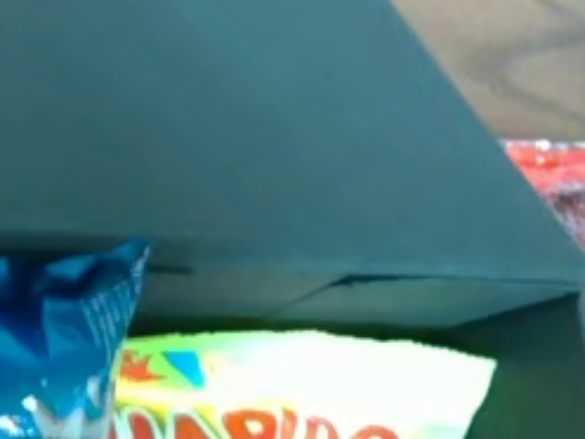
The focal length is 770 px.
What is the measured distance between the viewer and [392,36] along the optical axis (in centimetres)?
28.6

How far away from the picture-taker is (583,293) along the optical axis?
0.233 m

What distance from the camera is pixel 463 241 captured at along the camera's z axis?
21.1 cm

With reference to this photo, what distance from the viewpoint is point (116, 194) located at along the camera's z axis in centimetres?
16.6

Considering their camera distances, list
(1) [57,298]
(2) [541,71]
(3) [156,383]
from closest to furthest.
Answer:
(1) [57,298]
(3) [156,383]
(2) [541,71]

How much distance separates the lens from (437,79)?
274mm

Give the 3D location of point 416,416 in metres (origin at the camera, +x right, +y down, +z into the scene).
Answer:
(0.036, 0.060, 0.243)

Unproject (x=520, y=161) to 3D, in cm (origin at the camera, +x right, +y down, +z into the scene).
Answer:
(8.4, -2.2, 30.9)

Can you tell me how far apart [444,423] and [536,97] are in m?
0.183

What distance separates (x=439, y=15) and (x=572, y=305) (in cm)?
17.1

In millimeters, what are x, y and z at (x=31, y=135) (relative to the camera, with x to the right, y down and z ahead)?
(-59, -19, 167)

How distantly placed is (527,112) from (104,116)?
0.778 feet

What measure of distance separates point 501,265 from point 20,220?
0.415 ft

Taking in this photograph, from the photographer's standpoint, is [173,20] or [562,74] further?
[562,74]

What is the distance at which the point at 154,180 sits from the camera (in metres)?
0.175

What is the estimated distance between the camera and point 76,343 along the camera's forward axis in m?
0.136

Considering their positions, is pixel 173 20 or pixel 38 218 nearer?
pixel 38 218

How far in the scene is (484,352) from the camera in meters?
0.252

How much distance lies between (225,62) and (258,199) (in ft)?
0.187

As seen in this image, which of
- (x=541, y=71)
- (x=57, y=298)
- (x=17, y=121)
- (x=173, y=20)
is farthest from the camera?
(x=541, y=71)

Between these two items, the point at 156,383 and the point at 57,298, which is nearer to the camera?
the point at 57,298

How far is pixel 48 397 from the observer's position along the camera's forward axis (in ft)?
0.433

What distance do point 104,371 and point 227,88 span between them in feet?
0.328
